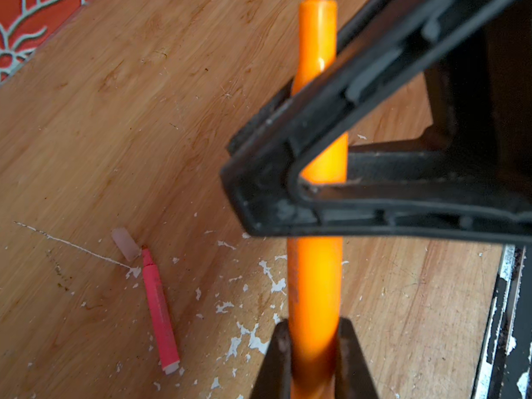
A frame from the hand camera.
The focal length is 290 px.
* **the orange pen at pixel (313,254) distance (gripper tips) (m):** 0.036
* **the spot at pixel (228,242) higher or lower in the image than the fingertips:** higher
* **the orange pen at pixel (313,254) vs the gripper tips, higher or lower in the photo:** higher
